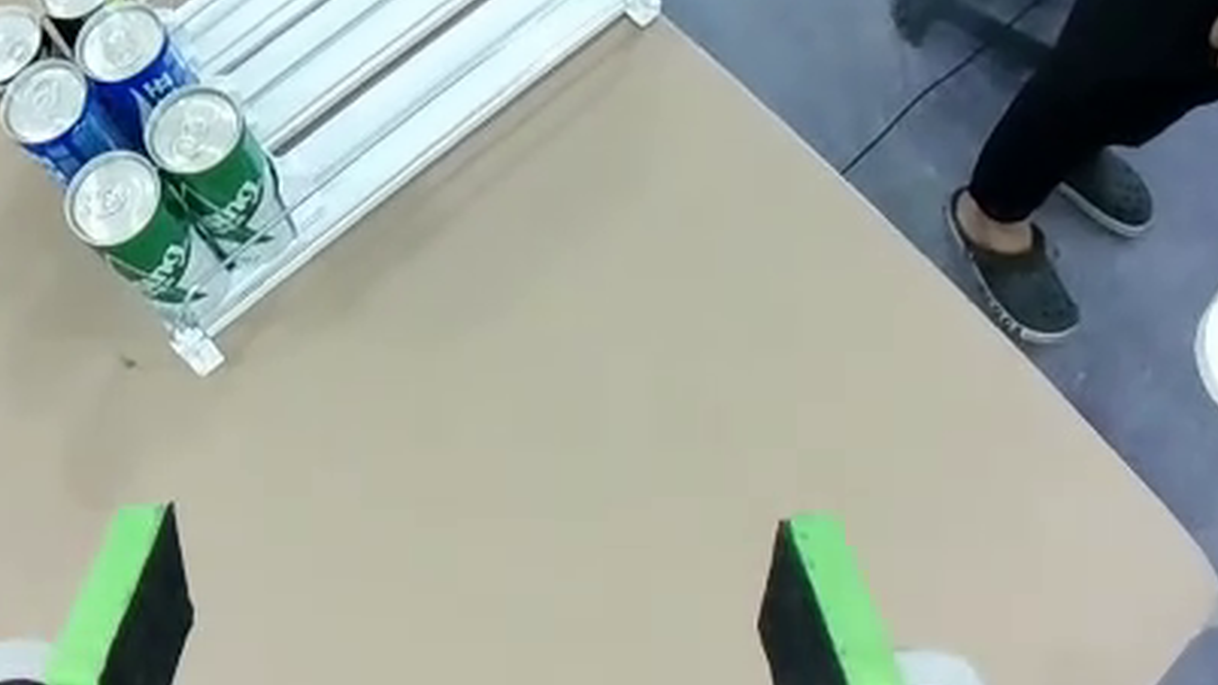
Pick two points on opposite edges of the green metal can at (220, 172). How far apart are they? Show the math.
Real span ≈ 5.0 cm
Edges: (182, 196), (262, 147)
Span in pixels = √((262 − 182)² + (196 − 147)²) = 94 px
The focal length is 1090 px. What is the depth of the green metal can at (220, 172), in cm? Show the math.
Depth = focal length × real span / span in pixels = 1090 × 5.0 / 94 = 58.0 cm
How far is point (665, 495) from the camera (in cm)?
59.2
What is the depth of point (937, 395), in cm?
59.7
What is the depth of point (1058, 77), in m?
1.122
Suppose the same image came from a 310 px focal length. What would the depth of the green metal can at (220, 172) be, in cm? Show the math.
Depth = focal length × real span / span in pixels = 310 × 5.0 / 94 = 16.5 cm
